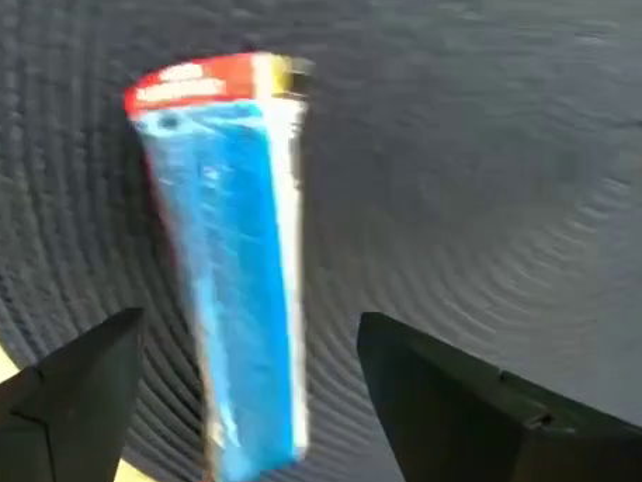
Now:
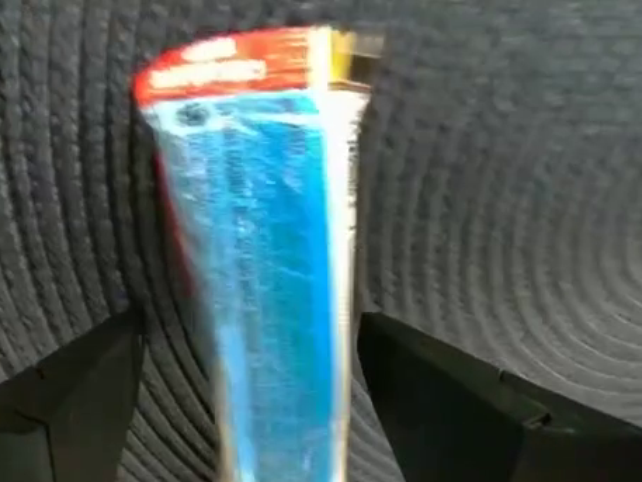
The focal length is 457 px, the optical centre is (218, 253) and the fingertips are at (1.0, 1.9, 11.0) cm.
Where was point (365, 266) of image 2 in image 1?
[311, 232]
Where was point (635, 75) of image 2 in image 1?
[514, 80]
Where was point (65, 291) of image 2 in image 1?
[74, 268]
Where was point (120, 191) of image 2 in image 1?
[116, 183]
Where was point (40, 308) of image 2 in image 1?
[53, 282]
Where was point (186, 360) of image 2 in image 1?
[173, 321]
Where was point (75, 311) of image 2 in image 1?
[82, 284]
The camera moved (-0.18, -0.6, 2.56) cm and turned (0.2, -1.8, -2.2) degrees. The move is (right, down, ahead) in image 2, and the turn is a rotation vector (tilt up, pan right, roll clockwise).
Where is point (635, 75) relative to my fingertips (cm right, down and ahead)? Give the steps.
Same point in image 1: (514, 80)
Lens distortion: small
Corrected for the turn = (514, 80) rotated by (-0.2, 1.8, 2.2) degrees = (541, 90)
Shift in x = 541 − 635 = -94 px
Pixels from centre = 541 − 218 = 323 px
Depth = (focal length × move right − pixels from centre × move ahead) / shift = (457 × (-0.18) − 323 × 2.56) / (-94) = (-82.26 − 826.88) / (-94) = -909.14 / (-94) = 9.7 cm
Right of the camera ≈ 9.0 cm
Down from the camera ≈ -3.8 cm
From the fingertips = (right, down, depth) − fingertips = (9.0, -3.8, 9.7) − (1.0, 1.9, 11.0) = (8.0, -5.7, -1.3) cm
Between the fingers? no
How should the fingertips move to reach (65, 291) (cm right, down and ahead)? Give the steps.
Same point in image 1: (74, 268)
Lens distortion: small
Corrected for the turn = (74, 268) rotated by (-0.2, 1.8, 2.2) degrees = (89, 264)
Shift in y = 264 − 291 = -27 px
Pixels from centre = 264 − 253 = 11 px
Depth = (focal length × move down − pixels from centre × move ahead) / shift = (457 × (-0.6) − 11 × 2.56) / (-27) = (-274.2 − 28.16) / (-27) = -302.36 / (-27) = 11.2 cm
Right of the camera = (x − centre x) × depth / focal length = (65 − 218) × 11.2 / 457 = -3.7 cm
Down from the camera = (y − centre y) × depth / focal length = (291 − 253) × 11.2 / 457 = 0.9 cm
From the fingertips = (right, down, depth) − fingertips = (-3.7, 0.9, 11.2) − (1.0, 1.9, 11.0) = (-4.7, -1.0, 0.2) cm
Between the fingers? maybe
